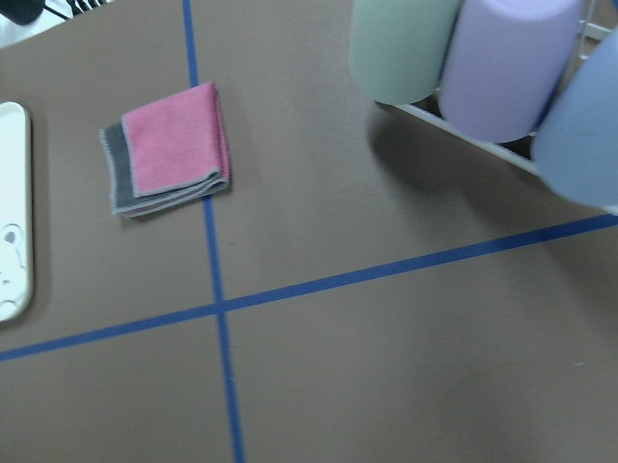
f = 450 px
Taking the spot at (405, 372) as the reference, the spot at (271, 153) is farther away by 3.3 inches.
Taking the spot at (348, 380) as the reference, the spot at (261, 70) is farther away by 3.9 inches.
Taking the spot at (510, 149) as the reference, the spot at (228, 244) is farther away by 2.5 inches.
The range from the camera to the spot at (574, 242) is 13.3 inches.
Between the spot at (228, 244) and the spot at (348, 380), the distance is 6.6 inches.
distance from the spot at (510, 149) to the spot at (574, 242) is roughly 3.5 inches
